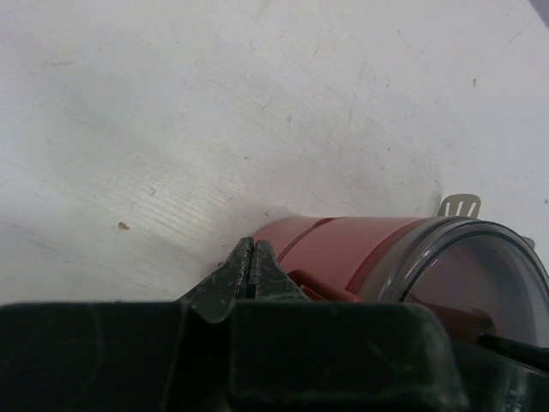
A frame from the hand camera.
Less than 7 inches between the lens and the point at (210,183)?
Nope

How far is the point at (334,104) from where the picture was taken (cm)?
30.1

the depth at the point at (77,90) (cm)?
21.3

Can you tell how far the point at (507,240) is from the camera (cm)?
16.3

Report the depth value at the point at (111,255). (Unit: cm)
21.9

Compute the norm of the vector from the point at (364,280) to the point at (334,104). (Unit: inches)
8.2

